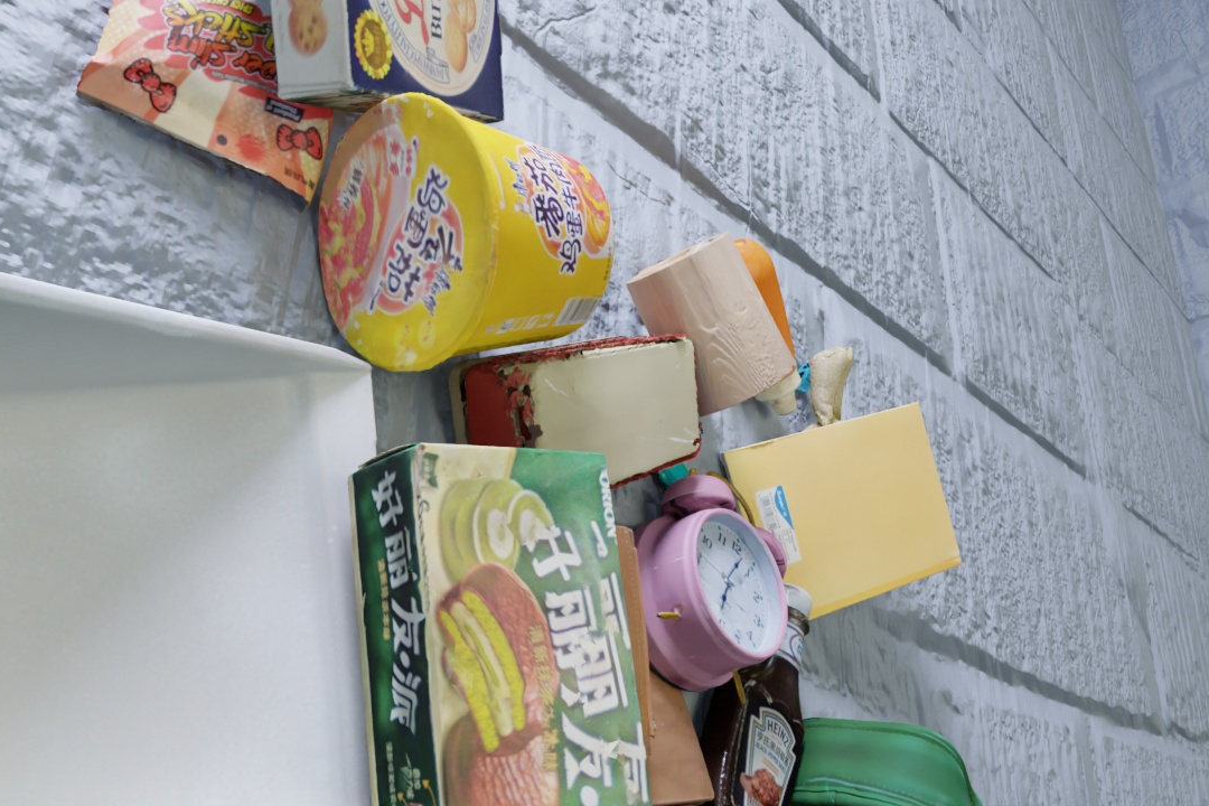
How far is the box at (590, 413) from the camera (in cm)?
62.3
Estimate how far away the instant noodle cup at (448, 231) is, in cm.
55.2
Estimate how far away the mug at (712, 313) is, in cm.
72.8
